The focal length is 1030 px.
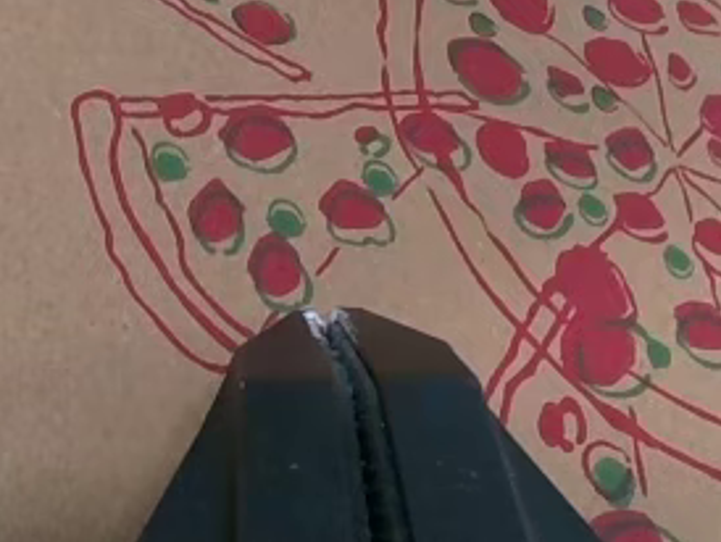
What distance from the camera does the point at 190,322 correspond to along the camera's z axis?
0.10m

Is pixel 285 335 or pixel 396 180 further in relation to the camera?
pixel 396 180

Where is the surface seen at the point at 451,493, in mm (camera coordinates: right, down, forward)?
(6, 15, 69)

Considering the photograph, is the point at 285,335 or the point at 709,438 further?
the point at 709,438

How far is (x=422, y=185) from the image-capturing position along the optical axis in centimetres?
12.2

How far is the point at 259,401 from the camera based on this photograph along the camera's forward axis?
7.5 centimetres

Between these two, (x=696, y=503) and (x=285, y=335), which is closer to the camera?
(x=285, y=335)

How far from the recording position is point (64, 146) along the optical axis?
10.4 centimetres

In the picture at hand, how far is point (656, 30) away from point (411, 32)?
4.2 cm

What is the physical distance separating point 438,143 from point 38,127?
4.8 cm

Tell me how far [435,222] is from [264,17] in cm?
3.2

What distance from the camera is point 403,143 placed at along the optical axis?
124mm

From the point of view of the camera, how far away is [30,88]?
10.5 cm

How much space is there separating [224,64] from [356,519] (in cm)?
6.7

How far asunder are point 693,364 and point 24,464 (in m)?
0.08

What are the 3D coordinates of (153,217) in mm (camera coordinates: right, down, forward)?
(-21, -6, 105)

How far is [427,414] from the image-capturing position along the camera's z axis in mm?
75

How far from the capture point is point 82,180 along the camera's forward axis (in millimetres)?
103

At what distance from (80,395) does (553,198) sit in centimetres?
6.4

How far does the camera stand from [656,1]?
0.516 ft

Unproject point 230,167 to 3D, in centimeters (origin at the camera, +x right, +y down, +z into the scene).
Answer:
(-1.4, -1.1, 11.2)
